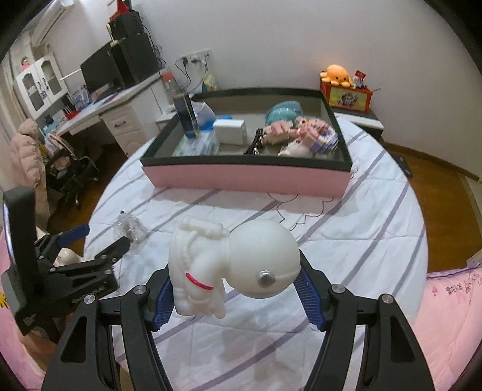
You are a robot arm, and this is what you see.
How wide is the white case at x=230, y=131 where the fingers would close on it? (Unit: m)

0.051 m.

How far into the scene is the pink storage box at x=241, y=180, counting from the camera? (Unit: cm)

22.7 cm.

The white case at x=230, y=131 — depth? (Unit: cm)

27.3 cm.

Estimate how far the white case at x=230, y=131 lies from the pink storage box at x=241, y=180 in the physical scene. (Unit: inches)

3.9 in.

